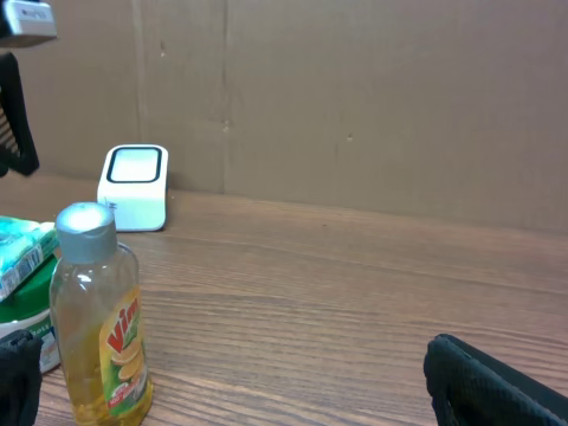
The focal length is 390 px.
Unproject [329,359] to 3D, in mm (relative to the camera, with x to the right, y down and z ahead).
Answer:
(39, 127, 340)

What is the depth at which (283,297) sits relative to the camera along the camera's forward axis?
411mm

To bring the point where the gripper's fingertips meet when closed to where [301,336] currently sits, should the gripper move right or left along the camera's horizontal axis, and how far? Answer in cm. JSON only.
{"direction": "right", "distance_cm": 2.6}

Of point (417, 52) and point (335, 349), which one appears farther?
point (417, 52)

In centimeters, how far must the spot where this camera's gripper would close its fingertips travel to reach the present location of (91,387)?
18.7

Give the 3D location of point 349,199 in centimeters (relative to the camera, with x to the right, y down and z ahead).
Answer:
(10.3, -2.2, 62.8)

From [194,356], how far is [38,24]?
28.9cm

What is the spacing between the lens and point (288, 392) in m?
0.303

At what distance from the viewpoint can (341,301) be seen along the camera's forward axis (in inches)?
16.31

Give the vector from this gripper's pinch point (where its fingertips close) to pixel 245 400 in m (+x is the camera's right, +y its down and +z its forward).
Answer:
(-0.019, 0.109, 0.198)

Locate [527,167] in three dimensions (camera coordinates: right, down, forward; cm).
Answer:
(34.1, -6.4, 57.7)

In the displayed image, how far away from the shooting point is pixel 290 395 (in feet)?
0.989

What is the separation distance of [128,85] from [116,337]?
49.2 cm

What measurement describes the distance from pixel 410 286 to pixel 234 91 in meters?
0.368

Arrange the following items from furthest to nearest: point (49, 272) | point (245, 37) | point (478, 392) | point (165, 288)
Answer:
point (245, 37) → point (165, 288) → point (49, 272) → point (478, 392)

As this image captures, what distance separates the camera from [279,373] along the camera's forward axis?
319 millimetres

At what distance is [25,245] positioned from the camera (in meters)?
0.255

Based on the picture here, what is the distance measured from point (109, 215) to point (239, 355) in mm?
185

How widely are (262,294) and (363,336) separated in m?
0.111

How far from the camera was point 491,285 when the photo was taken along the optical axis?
0.467 m

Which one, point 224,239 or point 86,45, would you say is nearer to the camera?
point 224,239

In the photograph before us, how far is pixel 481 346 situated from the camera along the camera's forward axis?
375mm

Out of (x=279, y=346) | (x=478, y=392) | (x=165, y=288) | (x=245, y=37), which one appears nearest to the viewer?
(x=478, y=392)

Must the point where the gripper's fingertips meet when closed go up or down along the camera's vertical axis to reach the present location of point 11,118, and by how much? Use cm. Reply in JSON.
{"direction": "up", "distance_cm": 9.6}

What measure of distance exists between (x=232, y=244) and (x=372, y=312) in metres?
0.196

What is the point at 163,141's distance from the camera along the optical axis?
625 millimetres
